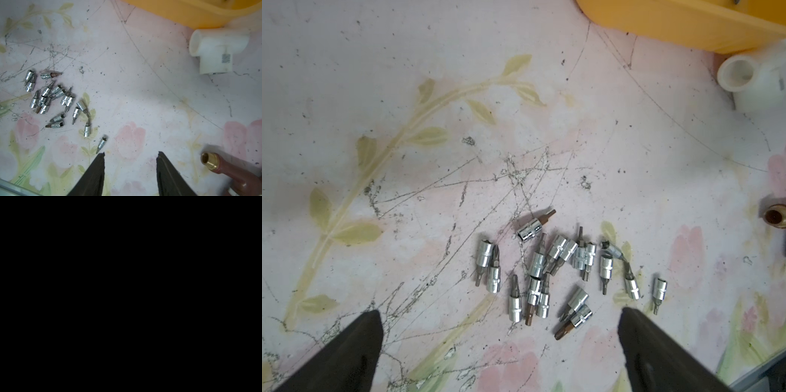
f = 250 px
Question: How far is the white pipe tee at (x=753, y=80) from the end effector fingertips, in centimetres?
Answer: 31.9 cm

